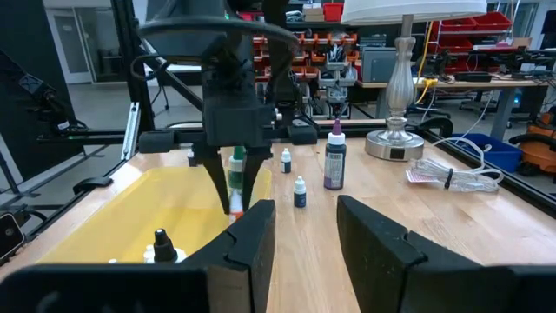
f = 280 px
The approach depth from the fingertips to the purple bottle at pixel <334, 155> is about 13 inches.
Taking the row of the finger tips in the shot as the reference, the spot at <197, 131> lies above it.
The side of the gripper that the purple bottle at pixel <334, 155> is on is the right.
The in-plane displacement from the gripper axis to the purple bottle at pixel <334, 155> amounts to 3 inches right and 4 inches down.
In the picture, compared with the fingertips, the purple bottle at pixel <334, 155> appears higher.
